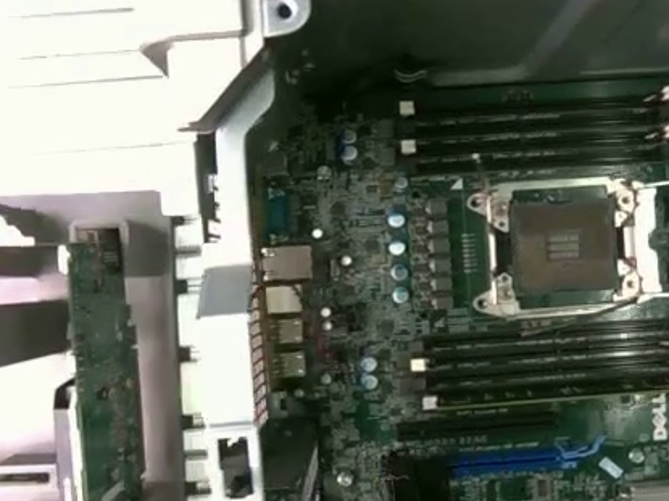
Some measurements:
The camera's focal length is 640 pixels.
(1) Camera-to-gpu near (103, 401) range?
Solution: I'd say 31.2 cm.
(2) How long would a straight line from the motherboard near (544, 298) to the gpu near (103, 401) be?
Solution: I get 23.5 cm.
(3) Need depth of the motherboard near (544, 298) from the camera.
Solution: Roughly 34.4 cm from the viewpoint.
(4) Distance of the surface at (237, 255) from the lens?
Solution: Roughly 21.9 cm.
